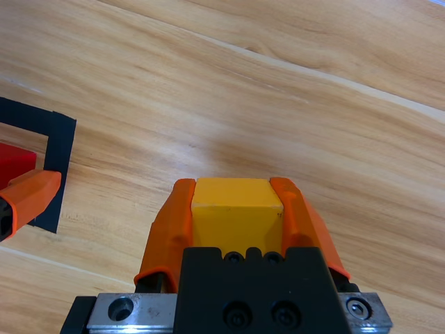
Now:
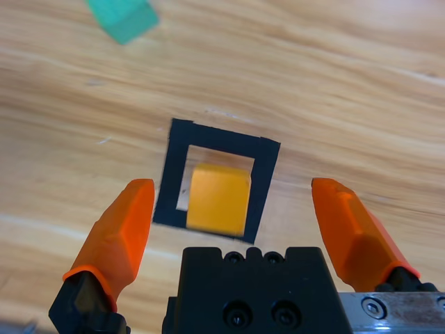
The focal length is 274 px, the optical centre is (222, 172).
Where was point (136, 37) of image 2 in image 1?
out of view
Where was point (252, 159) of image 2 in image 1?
[46, 137]
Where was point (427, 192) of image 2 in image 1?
hidden
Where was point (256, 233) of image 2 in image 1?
[58, 223]
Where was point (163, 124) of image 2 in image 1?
out of view
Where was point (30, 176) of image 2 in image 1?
out of view
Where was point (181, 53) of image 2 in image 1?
out of view
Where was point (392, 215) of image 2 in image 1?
hidden
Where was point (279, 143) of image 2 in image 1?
[74, 120]
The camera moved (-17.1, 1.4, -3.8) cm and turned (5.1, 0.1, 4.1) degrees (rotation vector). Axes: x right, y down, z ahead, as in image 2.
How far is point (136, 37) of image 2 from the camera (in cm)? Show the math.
Match in image 1: out of view, so can't triangulate
Depth by eye ~ 24.2 cm
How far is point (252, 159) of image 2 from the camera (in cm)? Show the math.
Match in image 1: (46, 137)
Lens distortion: small
Without the rotation = (46, 137) rotated by (-5.1, -0.1, -4.1) degrees = (45, 174)
Parallax in x = 45 - 252 = -207 px
Pixels from centre = 45 - 222 = -177 px
Depth = (focal length * move right - pixels from centre * move ahead) / parallax = (274 * (-17.1) - (-177) * (-3.8)) / (-207) = (-4685.4 - 672.6) / (-207) = -5358 / (-207) = 25.9 cm
